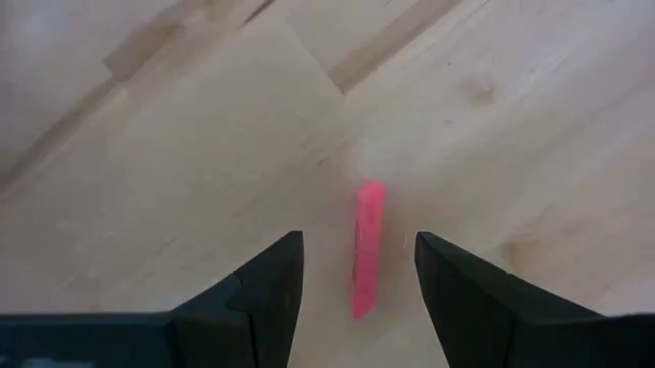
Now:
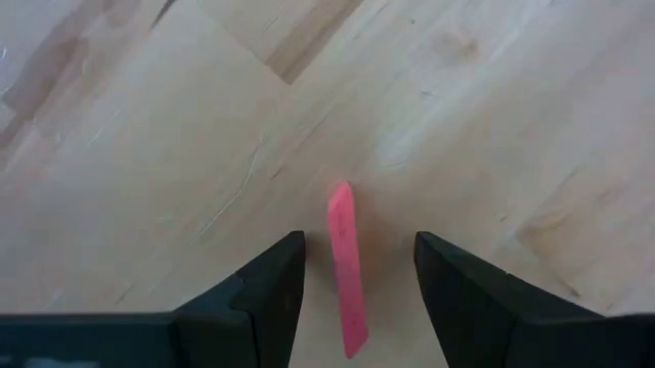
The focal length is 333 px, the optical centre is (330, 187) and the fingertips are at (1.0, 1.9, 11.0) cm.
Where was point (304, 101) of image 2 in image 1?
[353, 111]
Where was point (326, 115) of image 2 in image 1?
[367, 125]
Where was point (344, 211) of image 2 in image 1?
[375, 200]
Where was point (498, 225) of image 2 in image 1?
[486, 237]
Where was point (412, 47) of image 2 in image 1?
[445, 84]
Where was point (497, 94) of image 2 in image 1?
[504, 133]
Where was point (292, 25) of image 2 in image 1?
[355, 47]
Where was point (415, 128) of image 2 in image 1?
[436, 147]
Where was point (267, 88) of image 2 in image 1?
[325, 93]
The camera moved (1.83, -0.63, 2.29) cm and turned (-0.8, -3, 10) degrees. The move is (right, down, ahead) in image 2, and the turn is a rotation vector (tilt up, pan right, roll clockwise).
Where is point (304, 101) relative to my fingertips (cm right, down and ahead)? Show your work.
In image 1: (353, 111)
Lens distortion: small
Without the rotation = (353, 111) rotated by (0.8, 3, -10) degrees = (357, 101)
Disparity in x = 357 - 304 = 53 px
Pixels from centre = 357 - 330 = 27 px
Depth = (focal length × move right - pixels from centre × move ahead) / disparity = (333 × 1.83 - 27 × 2.29) / 53 = (609.39 - 61.83) / 53 = 547.56 / 53 = 10.3 cm
Right of the camera = (x - centre x) × depth / focal length = (304 - 330) × 10.3 / 333 = -0.8 cm
Down from the camera = (y - centre y) × depth / focal length = (101 - 187) × 10.3 / 333 = -2.7 cm
From the fingertips = (right, down, depth) - fingertips = (-0.8, -2.7, 10.3) - (1.0, 1.9, 11.0) = (-1.8, -4.6, -0.7) cm
Between the fingers? no
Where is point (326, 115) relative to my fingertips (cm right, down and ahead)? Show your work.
In image 1: (367, 125)
Lens distortion: small
Without the rotation = (367, 125) rotated by (0.8, 3, -10) degrees = (373, 113)
Disparity in x = 373 - 326 = 47 px
Pixels from centre = 373 - 330 = 43 px
Depth = (focal length × move right - pixels from centre × move ahead) / disparity = (333 × 1.83 - 43 × 2.29) / 47 = (609.39 - 98.47) / 47 = 510.92 / 47 = 10.9 cm
Right of the camera = (x - centre x) × depth / focal length = (326 - 330) × 10.9 / 333 = -0.1 cm
Down from the camera = (y - centre y) × depth / focal length = (115 - 187) × 10.9 / 333 = -2.4 cm
From the fingertips = (right, down, depth) - fingertips = (-0.1, -2.4, 10.9) - (1.0, 1.9, 11.0) = (-1.1, -4.3, -0.1) cm
Between the fingers? no
